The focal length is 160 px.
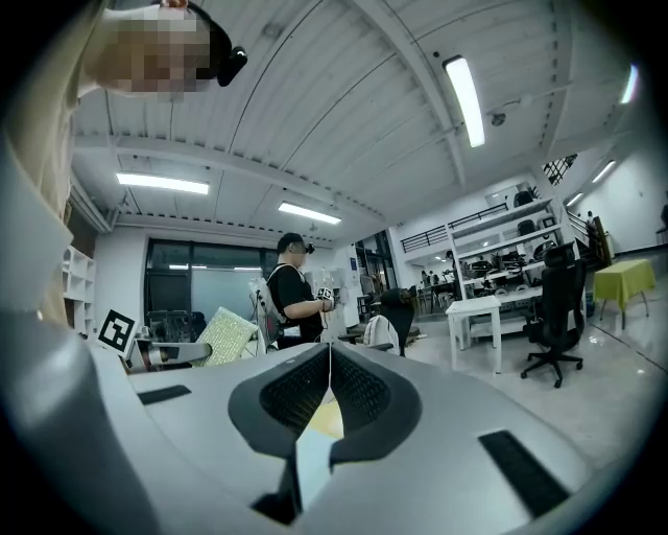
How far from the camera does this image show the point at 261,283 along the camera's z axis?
3.251 feet

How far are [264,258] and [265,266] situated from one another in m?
0.218

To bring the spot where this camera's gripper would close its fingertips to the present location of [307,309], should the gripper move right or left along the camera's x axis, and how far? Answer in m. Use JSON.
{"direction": "left", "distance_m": 0.155}

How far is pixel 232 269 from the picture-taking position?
3294 millimetres

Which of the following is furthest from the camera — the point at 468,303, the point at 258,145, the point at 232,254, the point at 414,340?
the point at 232,254

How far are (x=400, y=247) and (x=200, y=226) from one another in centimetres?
605.3

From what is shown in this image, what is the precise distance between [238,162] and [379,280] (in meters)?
4.951

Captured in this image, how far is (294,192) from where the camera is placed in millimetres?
2444

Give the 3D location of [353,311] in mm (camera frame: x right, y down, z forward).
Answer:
(541, 1275, 4290)

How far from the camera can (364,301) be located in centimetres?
485.6

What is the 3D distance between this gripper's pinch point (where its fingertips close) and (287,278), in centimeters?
93.8

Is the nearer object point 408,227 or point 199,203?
point 199,203

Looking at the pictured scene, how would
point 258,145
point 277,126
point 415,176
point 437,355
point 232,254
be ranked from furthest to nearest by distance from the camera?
1. point 232,254
2. point 415,176
3. point 437,355
4. point 258,145
5. point 277,126

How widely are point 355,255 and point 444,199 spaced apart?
3010 mm

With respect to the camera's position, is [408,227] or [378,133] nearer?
[378,133]

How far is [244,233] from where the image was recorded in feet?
10.631

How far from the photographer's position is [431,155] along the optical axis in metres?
1.822

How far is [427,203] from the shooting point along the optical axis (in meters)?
2.953

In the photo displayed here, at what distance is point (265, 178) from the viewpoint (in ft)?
5.816

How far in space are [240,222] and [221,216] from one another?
414 mm

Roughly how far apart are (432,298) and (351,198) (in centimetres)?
357.4

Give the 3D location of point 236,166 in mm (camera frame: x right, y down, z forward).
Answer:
(-1145, -1171, 1496)

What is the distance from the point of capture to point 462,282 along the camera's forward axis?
2.019 metres

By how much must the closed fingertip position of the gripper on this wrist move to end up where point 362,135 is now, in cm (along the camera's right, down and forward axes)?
(34.6, -159.9, 142.3)

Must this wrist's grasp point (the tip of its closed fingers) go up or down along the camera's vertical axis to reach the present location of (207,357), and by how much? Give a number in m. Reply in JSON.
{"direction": "down", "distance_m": 0.105}

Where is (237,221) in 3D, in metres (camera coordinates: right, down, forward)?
(-1.998, -0.939, 2.903)

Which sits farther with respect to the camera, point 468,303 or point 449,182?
point 449,182
